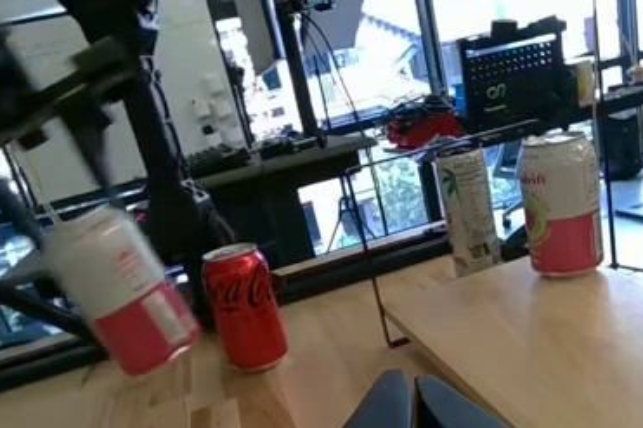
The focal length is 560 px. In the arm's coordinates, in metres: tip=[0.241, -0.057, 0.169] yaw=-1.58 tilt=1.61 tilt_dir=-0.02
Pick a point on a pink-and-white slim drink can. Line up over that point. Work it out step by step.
Pink-and-white slim drink can: at (103, 260)
Spot straight below the gripper: below the picture
Offset right in the picture: about -0.196 m
Offset up in the picture: about 0.268 m
Picture right, in the arm's axes = (cos(yaw), sin(yaw)) = (cos(-1.58), sin(-1.58)) = (-0.009, -1.000)
Picture up, in the arm's axes = (-sin(yaw), cos(yaw)) = (1.000, -0.009)
Move = offset right * picture right + offset up * picture up = -0.196 * (-0.009, -1.000) + 0.268 * (1.000, -0.009) = (0.270, 0.194) m
New position = tip + move = (0.241, -0.057) + (0.270, 0.194) = (0.511, 0.137) m
Distance to move = sqrt(0.270^2 + 0.194^2) = 0.332 m
Already lined up (within 0.02 m)? 0.332 >= 0.02, so no
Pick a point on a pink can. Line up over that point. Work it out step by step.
Pink can: at (557, 168)
Spot straight below the gripper: below the picture
Offset right in the picture: about 0.143 m
Offset up in the picture: about 0.383 m
Picture right, in the arm's axes = (cos(yaw), sin(yaw)) = (cos(-1.58), sin(-1.58)) = (-0.009, -1.000)
Picture up, in the arm's axes = (-sin(yaw), cos(yaw)) = (1.000, -0.009)
Move = offset right * picture right + offset up * picture up = 0.143 * (-0.009, -1.000) + 0.383 * (1.000, -0.009) = (0.382, -0.146) m
New position = tip + move = (0.241, -0.057) + (0.382, -0.146) = (0.623, -0.203) m
Distance to move = sqrt(0.382^2 + (-0.146)^2) = 0.409 m
Already lined up (within 0.02 m)? 0.409 >= 0.02, so no
